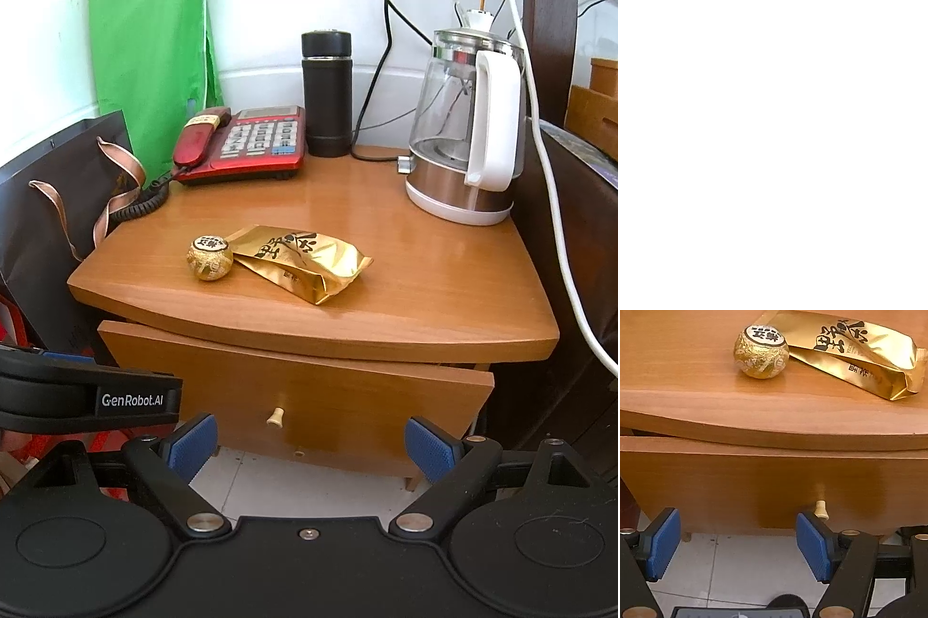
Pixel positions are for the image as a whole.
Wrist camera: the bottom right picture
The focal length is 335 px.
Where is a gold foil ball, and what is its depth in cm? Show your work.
Position in the image: (761, 352)
Edge pixels: (734, 350), (789, 353)
Span in pixels = √((789 − 734)² + (353 − 350)²) = 55 px
Physical span ≈ 3.6 cm
Distance = focal length × physical span ÷ span in pixels = 335 × 3.6 ÷ 55 = 21.9 cm
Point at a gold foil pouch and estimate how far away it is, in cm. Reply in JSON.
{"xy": [862, 351], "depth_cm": 22.1}
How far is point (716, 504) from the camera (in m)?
0.31
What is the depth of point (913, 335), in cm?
26.6
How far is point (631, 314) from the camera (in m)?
0.29
